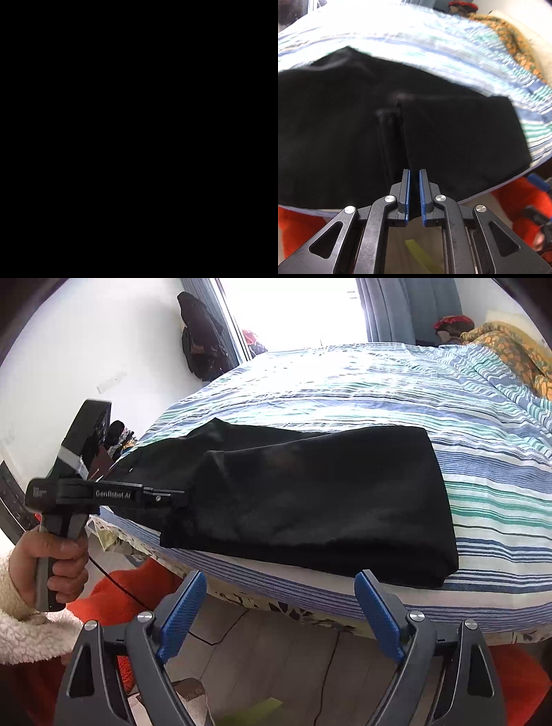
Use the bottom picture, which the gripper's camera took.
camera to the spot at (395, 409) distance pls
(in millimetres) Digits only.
331
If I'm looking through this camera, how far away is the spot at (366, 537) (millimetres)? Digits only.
153
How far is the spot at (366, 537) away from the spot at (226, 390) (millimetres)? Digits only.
848
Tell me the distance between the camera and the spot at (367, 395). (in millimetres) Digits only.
395
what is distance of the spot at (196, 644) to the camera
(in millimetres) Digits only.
572
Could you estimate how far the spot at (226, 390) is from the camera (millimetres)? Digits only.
749
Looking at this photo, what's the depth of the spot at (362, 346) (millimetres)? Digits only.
1039
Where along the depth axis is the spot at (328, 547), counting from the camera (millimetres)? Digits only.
161
